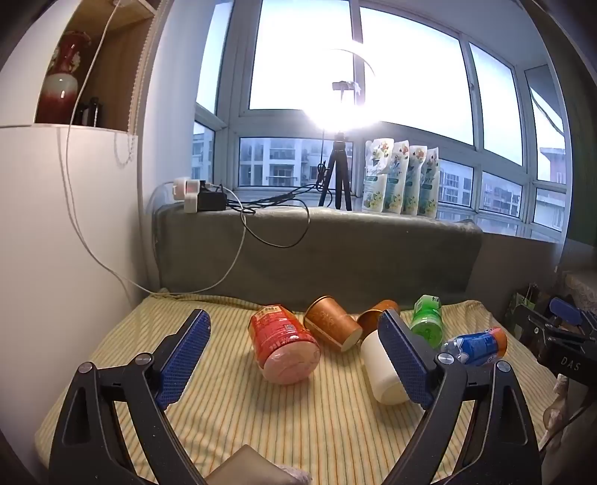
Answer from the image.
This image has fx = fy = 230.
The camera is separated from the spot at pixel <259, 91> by 40.4 inches.
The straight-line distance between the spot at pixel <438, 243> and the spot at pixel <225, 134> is 43.0 inches.
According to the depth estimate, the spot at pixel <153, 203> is 19.3 inches from the camera.
